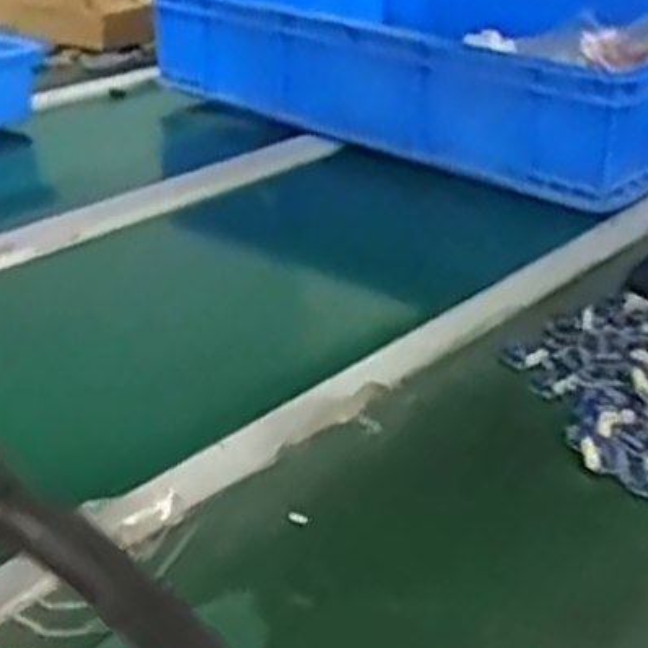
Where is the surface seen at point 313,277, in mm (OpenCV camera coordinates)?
(-12, -51, 1236)

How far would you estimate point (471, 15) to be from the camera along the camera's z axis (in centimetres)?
125.4

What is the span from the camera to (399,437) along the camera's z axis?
0.584 metres

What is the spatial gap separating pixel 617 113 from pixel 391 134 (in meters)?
0.223

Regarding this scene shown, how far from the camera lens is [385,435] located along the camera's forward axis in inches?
23.06

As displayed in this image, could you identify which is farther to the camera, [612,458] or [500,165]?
[500,165]

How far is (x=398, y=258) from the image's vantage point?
1163 millimetres

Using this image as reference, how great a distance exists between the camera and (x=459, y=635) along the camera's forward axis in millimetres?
483

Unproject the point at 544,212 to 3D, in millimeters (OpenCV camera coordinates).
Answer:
(193, -98, 999)

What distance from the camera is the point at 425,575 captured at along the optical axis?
1.655ft

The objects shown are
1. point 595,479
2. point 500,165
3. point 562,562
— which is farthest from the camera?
point 500,165

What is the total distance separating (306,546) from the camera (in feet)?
1.699

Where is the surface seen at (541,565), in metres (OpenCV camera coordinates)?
(0.098, 0.110, 0.515)

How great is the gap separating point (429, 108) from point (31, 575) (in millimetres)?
663

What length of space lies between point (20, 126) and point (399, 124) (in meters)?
0.388

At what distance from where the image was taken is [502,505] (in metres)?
0.552

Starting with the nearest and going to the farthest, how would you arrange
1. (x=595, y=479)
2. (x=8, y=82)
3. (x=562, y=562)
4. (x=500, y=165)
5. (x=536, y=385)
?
(x=562, y=562), (x=595, y=479), (x=536, y=385), (x=500, y=165), (x=8, y=82)

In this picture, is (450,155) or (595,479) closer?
(595,479)

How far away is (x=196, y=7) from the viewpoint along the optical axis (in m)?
1.203

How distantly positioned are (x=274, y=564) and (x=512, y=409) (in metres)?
0.185

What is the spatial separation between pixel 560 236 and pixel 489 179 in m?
0.081

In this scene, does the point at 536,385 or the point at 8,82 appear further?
the point at 8,82

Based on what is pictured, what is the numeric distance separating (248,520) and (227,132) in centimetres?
76.2
